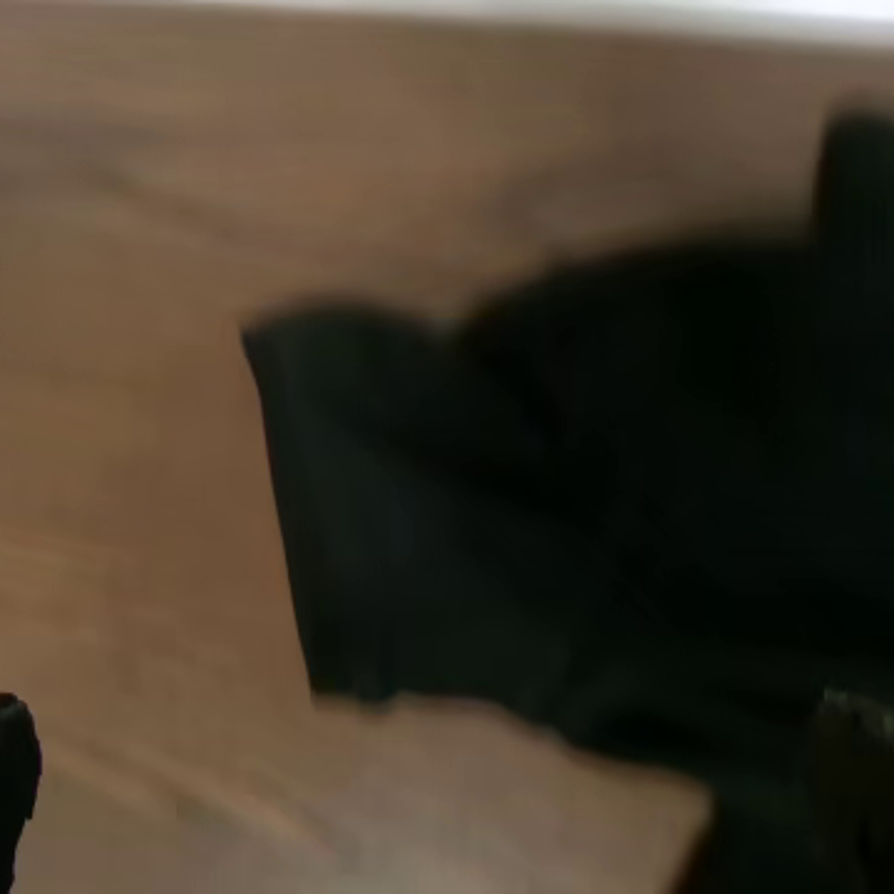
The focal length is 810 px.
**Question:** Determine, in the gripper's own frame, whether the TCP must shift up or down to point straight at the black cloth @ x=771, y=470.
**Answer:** down

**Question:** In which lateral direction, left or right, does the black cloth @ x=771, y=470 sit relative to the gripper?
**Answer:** right

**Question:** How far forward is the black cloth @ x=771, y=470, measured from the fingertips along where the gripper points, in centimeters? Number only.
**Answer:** 18.0

